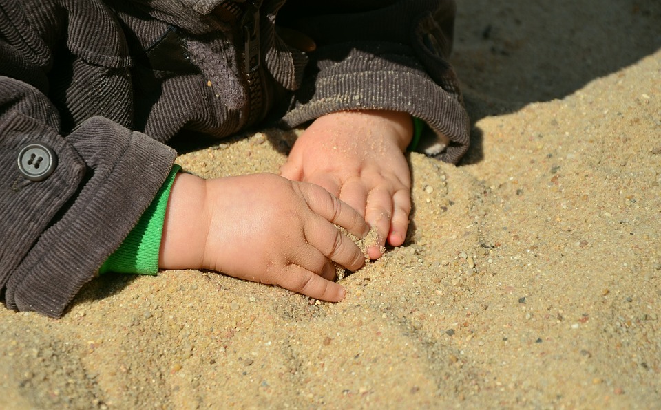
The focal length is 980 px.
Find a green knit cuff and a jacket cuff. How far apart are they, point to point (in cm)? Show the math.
Green knit cuff: at (144, 238), depth ≈ 48.5 cm
Jacket cuff: at (90, 214), depth ≈ 46.5 cm
Gap in the image plane ≈ 2.5 cm
Depth gap = 48.5 - 46.5 = 2.0 cm
Straight-line distance = √(gap in the image plane² + depth gap²) = √(2.5² + 2.0²) = 3.2 cm
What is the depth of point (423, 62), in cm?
60.4
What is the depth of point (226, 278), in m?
0.499
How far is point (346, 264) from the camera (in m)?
0.512
